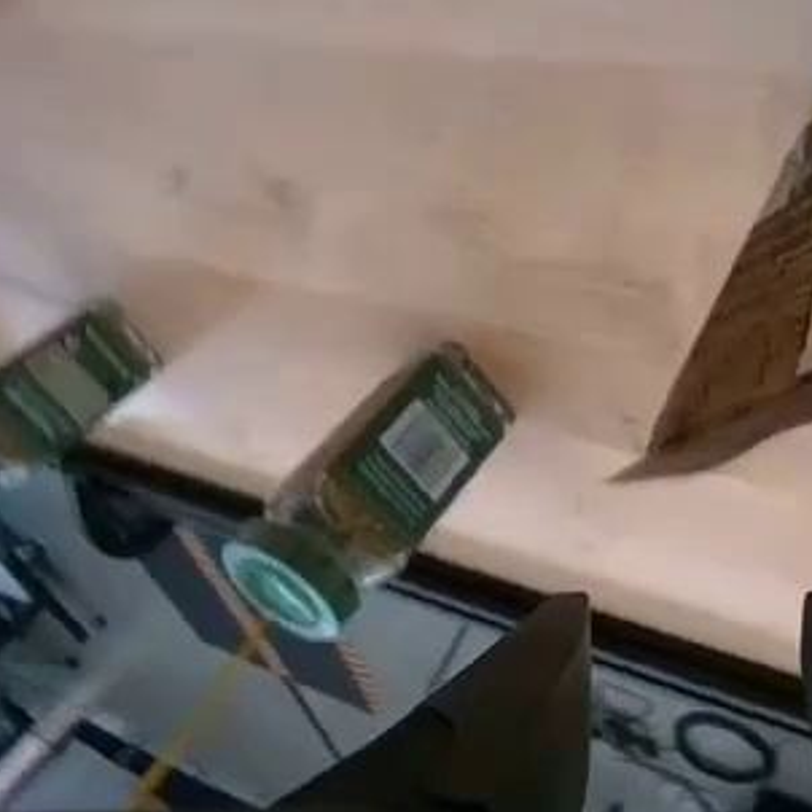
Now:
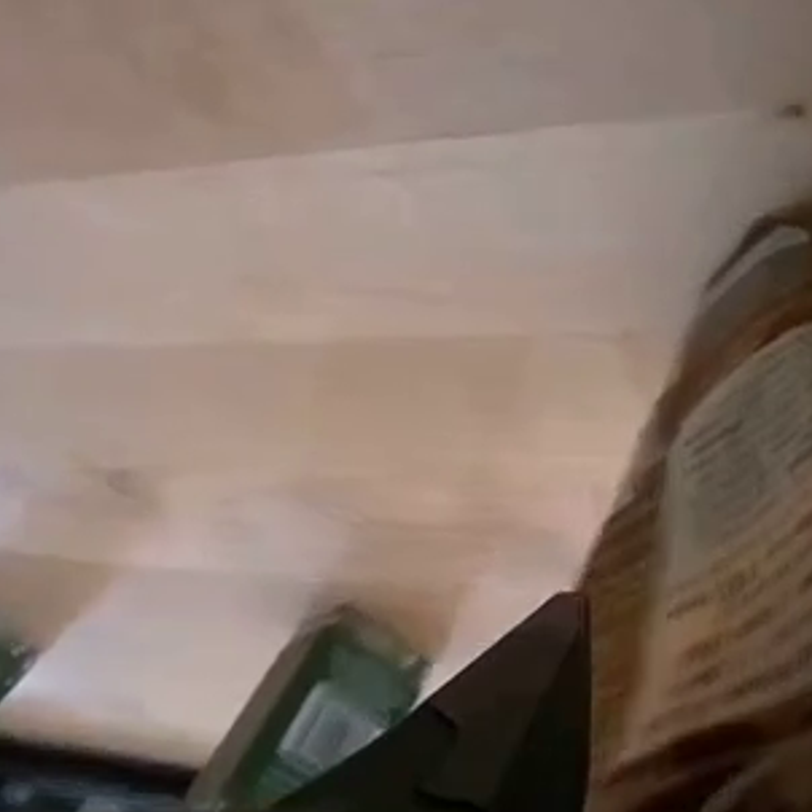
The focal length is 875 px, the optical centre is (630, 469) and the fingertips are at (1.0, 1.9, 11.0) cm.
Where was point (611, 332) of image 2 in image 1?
[764, 72]
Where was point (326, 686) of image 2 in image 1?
[425, 403]
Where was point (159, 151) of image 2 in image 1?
out of view
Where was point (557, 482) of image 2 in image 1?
[669, 231]
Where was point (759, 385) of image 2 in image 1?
out of view
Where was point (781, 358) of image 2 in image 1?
out of view
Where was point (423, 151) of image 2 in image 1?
out of view
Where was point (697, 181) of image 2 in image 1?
out of view
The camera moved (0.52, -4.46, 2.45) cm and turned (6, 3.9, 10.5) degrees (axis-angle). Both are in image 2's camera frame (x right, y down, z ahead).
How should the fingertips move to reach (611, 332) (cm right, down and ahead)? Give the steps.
Match in image 1: (764, 72)
Lens distortion: small
Corrected for the turn = (764, 72) rotated by (-6, -3.9, -10.5) degrees = (637, 168)
Parallax in y = 168 - 332 = -164 px
Pixels from centre = 168 - 469 = -301 px
Depth = (focal length * move down - pixels from centre * move ahead) / parallax = (875 * (-4.46) - (-301) * 2.45) / (-164) = (-3902.5 - (-737.45)) / (-164) = -3165.05 / (-164) = 19.3 cm
Right of the camera = (x - centre x) * depth / focal length = (611 - 630) * 19.3 / 875 = -0.4 cm
Down from the camera = (y - centre y) * depth / focal length = (332 - 469) * 19.3 / 875 = -3.0 cm
Offset = (right, down, depth) - fingertips = (-0.4, -3.0, 19.3) - (1.0, 1.9, 11.0) = (-1.4, -4.9, 8.3) cm
If I closed now, would that point be between the fingertips? no
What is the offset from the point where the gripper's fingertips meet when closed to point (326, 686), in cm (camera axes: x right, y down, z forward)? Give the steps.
Match in image 1: (425, 403)
Lens distortion: small
Corrected for the turn = (425, 403) rotated by (-6, -3.9, -10.5) degrees = (361, 539)
Parallax in y = 539 - 686 = -147 px
Pixels from centre = 539 - 469 = 70 px
Depth = (focal length * move down - pixels from centre * move ahead) / parallax = (875 * (-4.46) - 70 * 2.45) / (-147) = (-3902.5 - 171.5) / (-147) = -4074 / (-147) = 27.7 cm
Right of the camera = (x - centre x) * depth / focal length = (326 - 630) * 27.7 / 875 = -9.6 cm
Down from the camera = (y - centre y) * depth / focal length = (686 - 469) * 27.7 / 875 = 6.9 cm
Offset = (right, down, depth) - fingertips = (-9.6, 6.9, 27.7) - (1.0, 1.9, 11.0) = (-10.6, 5.0, 16.7) cm
If I closed now, would that point be between the fingertips? no
